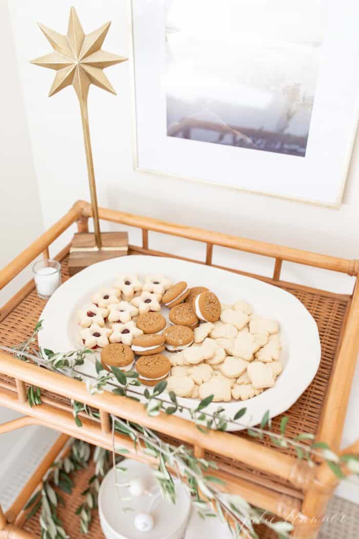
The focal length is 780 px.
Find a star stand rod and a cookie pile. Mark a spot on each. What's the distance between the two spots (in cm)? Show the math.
Star stand rod: pixel (80, 74), depth ≈ 123.3 cm
Cookie pile: pixel (186, 338), depth ≈ 120.4 cm
Difference in the image plane ≈ 44.7 cm
Depth difference = 123.3 - 120.4 = 2.9 cm
Total distance = √(difference in the image plane² + depth difference²) = √(44.7² + 2.9²) = 44.8 cm
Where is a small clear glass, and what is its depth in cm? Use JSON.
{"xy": [46, 277], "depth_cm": 131.0}
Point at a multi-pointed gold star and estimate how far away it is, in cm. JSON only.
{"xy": [78, 58], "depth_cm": 122.2}
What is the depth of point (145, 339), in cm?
118.8
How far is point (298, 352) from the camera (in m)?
1.18
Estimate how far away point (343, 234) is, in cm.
139.2
